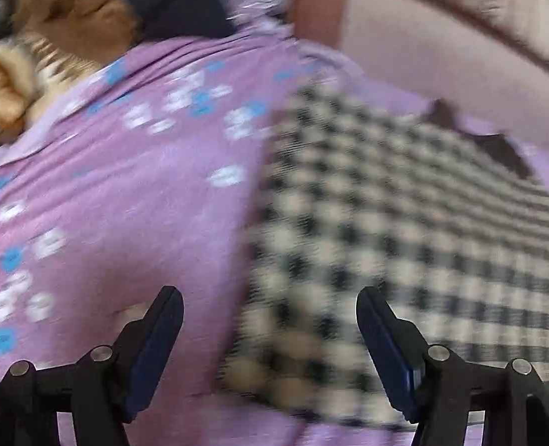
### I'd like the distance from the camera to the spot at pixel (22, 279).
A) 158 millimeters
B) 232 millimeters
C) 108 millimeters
A) 158 millimeters

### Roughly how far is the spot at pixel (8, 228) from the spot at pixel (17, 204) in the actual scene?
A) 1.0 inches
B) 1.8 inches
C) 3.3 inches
A) 1.0 inches

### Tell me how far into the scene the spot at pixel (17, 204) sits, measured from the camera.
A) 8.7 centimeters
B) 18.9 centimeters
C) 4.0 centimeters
B) 18.9 centimeters

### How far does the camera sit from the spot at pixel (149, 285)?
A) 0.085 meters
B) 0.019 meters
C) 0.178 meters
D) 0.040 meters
C) 0.178 meters

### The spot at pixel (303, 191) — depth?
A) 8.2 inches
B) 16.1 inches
A) 8.2 inches

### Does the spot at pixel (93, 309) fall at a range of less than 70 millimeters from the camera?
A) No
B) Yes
A) No

